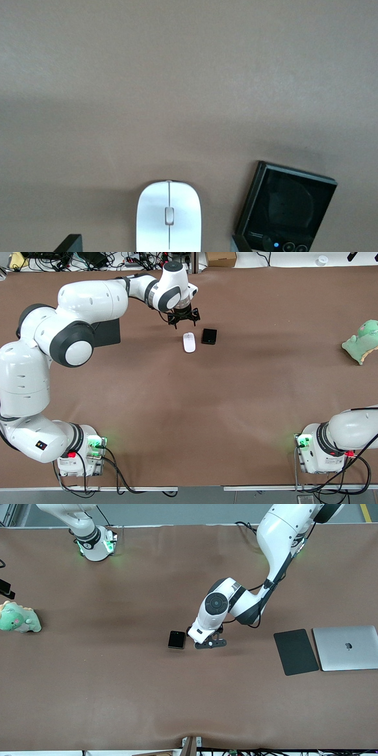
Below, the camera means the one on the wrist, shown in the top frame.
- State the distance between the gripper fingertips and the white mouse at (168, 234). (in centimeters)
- 5 centimeters
